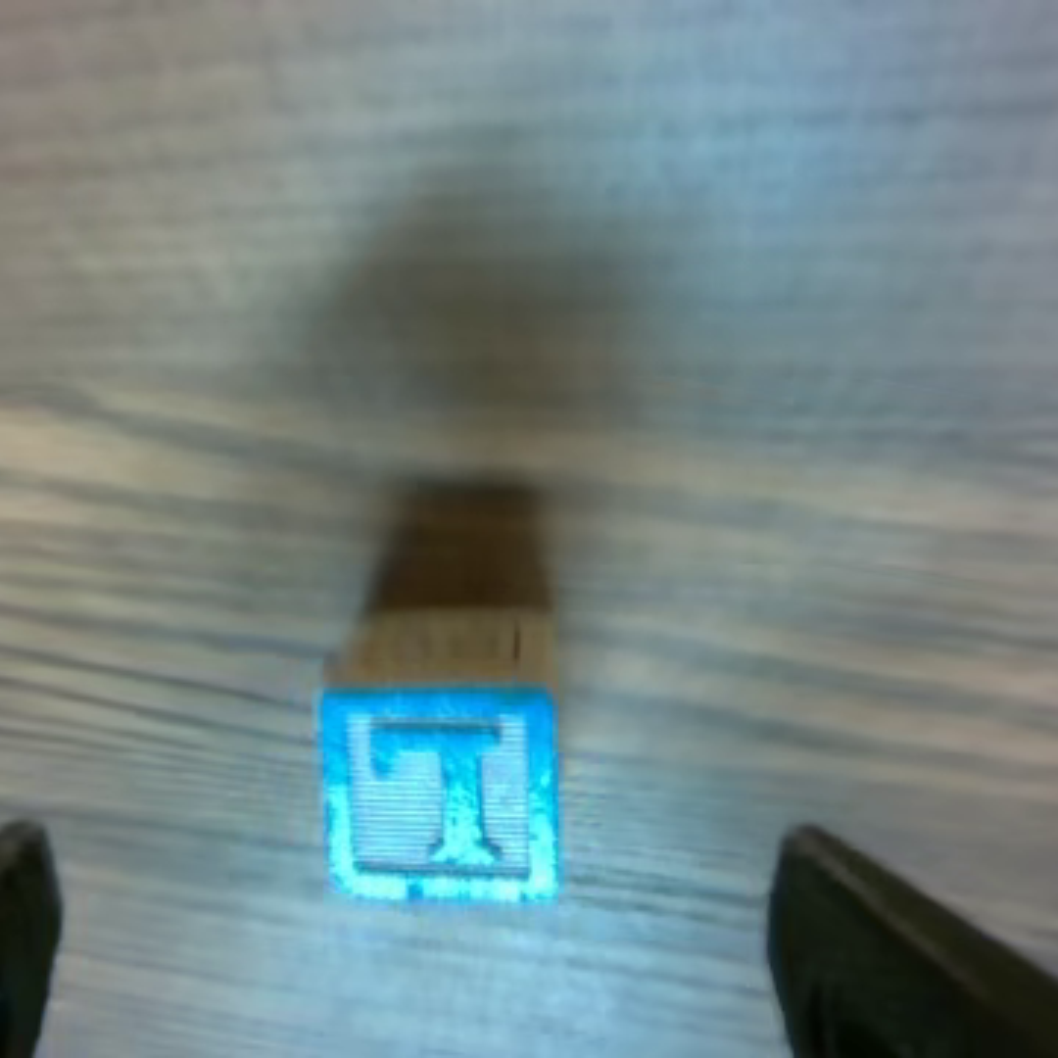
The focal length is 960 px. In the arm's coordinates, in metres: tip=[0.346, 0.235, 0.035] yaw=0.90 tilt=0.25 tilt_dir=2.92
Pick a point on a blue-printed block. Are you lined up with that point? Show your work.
Blue-printed block: pixel (439, 750)
Going straight down, the gripper lands at: (427, 776)
Error right in the image ~ 0.002 m
Error up in the image ~ 0.003 m
Image right, in the arm's axes = (cos(yaw), sin(yaw)) = (cos(0.90), sin(0.90)) = (0.622, 0.783)
Image up, in the arm's axes = (-sin(yaw), cos(yaw)) = (-0.783, 0.622)
Move = error right * image right + error up * image up = 0.002 * (0.622, 0.783) + 0.003 * (-0.783, 0.622) = (-0.001, 0.003) m
New position = tip + move = (0.346, 0.235) + (-0.001, 0.003) = (0.345, 0.238) m
Length of the move = sqrt((-0.001)**2 + 0.003**2) = 0.003 m
Lined up (within 0.02 m)? 0.003 < 0.02, so yes
